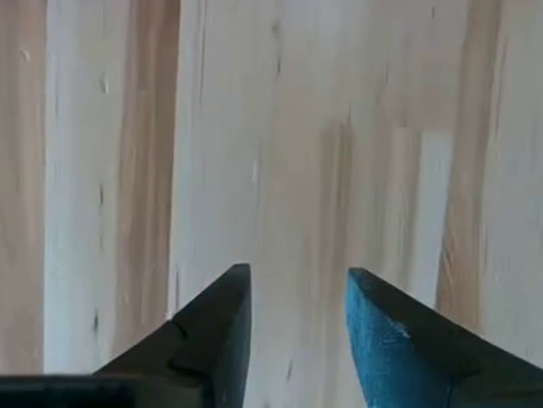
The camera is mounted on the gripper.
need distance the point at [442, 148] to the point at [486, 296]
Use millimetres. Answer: roughly 50 mm
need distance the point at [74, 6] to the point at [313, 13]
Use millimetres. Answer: roughly 78 mm
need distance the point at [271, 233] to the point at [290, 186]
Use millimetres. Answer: roughly 17 mm
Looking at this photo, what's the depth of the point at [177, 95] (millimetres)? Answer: It's roughly 145 mm from the lens.
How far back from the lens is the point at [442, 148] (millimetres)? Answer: I'd estimate 142 mm.
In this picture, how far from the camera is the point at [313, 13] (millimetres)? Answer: Depth: 141 mm.
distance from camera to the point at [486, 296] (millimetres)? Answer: 145 mm.
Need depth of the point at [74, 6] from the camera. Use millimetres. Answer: Depth: 145 mm.
